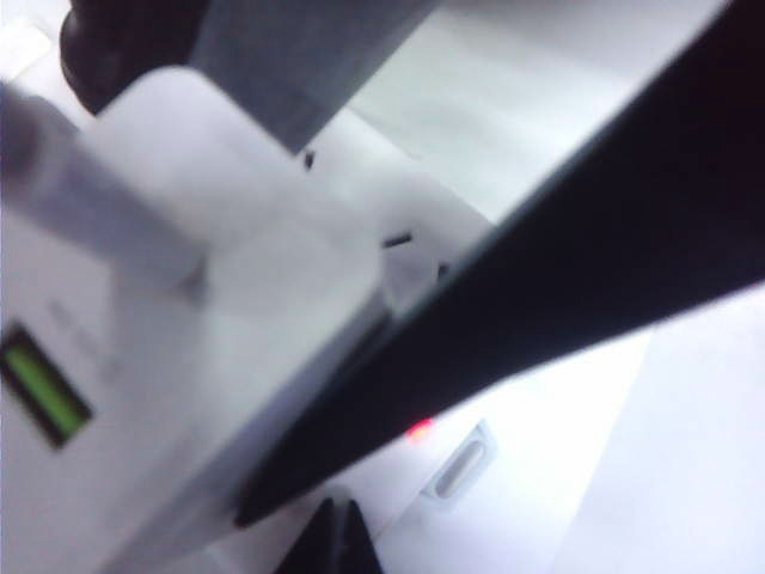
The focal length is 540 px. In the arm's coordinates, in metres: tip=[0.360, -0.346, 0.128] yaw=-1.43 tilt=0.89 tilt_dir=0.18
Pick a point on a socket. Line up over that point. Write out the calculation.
Socket: at (459, 469)
Going straight down, the gripper lands at: (339, 505)
Gap right in the picture ≈ 0.022 m
Gap up in the picture ≈ 0.008 m
Picture right, in the arm's axes = (cos(yaw), sin(yaw)) = (cos(-1.43), sin(-1.43)) = (0.140, -0.990)
Picture up, in the arm's axes = (-sin(yaw), cos(yaw)) = (0.990, 0.140)
Move = gap right · picture right + gap up · picture up = 0.022 · (0.140, -0.990) + 0.008 · (0.990, 0.140) = (0.011, -0.021) m
Target = tip + move = (0.360, -0.346) + (0.011, -0.021) = (0.371, -0.367) m
Length of the move = √(0.011² + (-0.021)²) = 0.024 m
Already lined up (within 0.02 m)? 0.024 ≥ 0.02, so no
